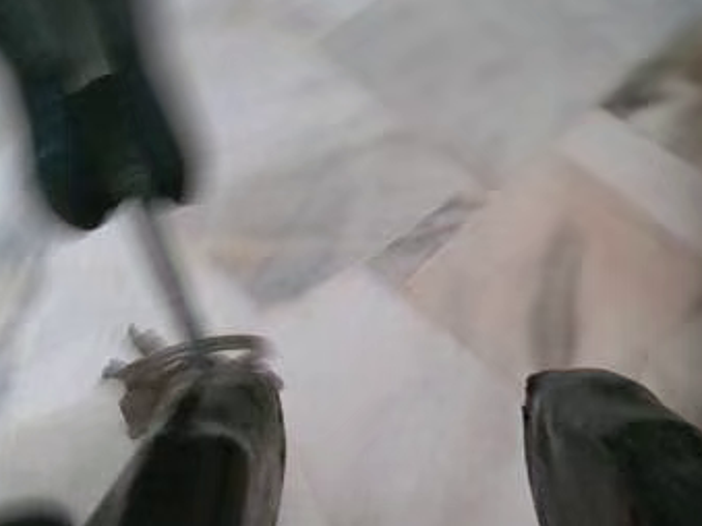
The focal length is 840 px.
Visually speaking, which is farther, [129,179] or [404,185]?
[404,185]

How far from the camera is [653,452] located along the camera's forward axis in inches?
2.80

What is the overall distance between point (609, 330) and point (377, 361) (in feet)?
0.91

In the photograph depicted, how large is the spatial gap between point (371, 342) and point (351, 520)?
0.20m

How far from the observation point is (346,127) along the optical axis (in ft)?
3.44

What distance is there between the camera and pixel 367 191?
39.56 inches

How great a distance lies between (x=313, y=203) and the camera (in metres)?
0.99

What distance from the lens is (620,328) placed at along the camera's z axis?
957mm

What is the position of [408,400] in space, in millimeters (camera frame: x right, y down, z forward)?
(61, 148, 880)

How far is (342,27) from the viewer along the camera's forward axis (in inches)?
44.41

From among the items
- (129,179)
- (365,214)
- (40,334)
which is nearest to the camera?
(129,179)

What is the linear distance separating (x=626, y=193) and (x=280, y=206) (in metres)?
0.44

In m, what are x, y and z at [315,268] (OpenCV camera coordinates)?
(-0.040, 0.007, 0.945)

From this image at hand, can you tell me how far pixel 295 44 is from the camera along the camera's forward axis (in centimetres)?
110.2

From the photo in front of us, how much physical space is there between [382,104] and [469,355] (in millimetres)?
350

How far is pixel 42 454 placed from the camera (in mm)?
798

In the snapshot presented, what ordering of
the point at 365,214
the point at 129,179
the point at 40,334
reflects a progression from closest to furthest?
the point at 129,179
the point at 40,334
the point at 365,214

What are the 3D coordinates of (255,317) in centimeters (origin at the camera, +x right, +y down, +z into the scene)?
(-10.3, 6.0, 90.5)

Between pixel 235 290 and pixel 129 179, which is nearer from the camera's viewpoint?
pixel 129 179

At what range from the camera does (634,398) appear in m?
0.08

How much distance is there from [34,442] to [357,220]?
425 mm

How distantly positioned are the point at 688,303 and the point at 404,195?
36.4 centimetres

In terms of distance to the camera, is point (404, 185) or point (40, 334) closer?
point (40, 334)
